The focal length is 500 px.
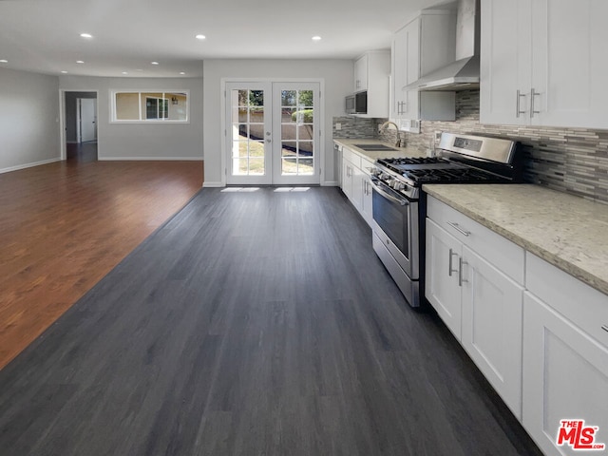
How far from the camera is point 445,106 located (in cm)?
457

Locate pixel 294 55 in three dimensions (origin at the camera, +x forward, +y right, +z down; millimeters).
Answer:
(8086, -162, -2800)

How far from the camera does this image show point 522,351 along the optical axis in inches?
70.9

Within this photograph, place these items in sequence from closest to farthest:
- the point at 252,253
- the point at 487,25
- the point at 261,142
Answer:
the point at 487,25 < the point at 252,253 < the point at 261,142

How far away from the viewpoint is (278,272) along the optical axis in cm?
415

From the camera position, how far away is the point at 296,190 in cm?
862

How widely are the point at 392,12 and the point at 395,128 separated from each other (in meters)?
2.45

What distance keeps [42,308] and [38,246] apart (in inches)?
72.8

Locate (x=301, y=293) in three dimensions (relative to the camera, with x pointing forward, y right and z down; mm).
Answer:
(3646, -17, 477)

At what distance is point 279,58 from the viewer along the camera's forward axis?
848cm

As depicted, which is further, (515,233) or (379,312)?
(379,312)

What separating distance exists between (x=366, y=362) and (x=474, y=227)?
34.9 inches

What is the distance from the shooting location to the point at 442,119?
4.56 metres

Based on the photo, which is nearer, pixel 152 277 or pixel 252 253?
pixel 152 277

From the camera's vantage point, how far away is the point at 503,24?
269 cm

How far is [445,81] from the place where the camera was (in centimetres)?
355

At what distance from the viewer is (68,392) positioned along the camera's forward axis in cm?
226

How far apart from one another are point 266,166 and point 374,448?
7547 mm

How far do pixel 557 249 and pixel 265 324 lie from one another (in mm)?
1903

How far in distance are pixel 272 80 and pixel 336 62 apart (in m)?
1.18

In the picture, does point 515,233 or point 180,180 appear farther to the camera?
point 180,180

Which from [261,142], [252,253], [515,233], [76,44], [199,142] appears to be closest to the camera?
[515,233]

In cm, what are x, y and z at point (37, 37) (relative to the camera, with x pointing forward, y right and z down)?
(656, -351, -251)
